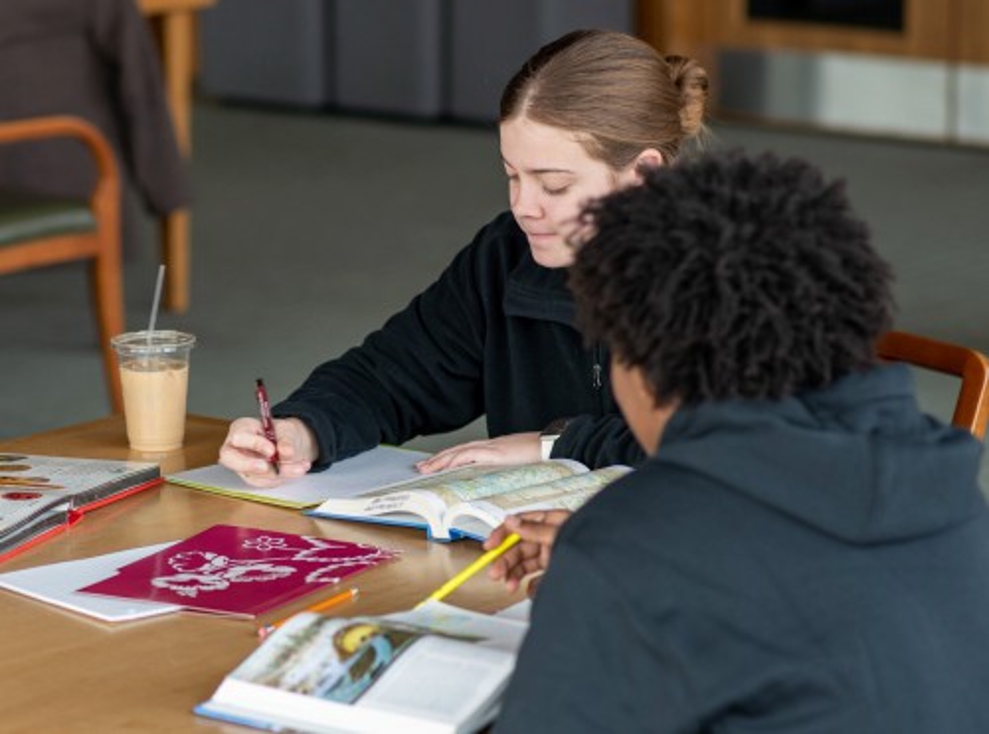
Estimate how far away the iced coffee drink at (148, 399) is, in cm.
283.5
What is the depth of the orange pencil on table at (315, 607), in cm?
239.4
